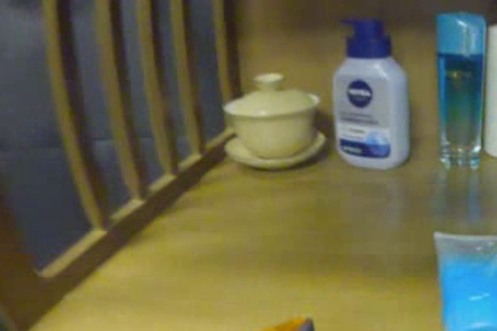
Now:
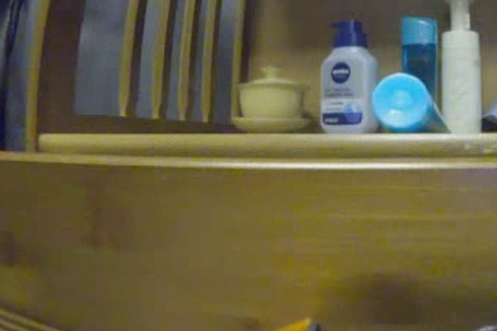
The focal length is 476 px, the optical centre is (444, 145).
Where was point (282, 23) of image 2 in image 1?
out of view
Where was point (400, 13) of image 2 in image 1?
out of view
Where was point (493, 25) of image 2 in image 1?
out of view
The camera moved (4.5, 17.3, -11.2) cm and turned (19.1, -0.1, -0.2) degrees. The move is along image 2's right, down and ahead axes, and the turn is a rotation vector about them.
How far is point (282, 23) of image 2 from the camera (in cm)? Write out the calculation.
Same point in image 1: out of view, so can't triangulate
Estimated depth ≈ 60.2 cm
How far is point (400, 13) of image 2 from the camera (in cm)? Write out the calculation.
Same point in image 1: out of view, so can't triangulate
Estimated depth ≈ 59.9 cm
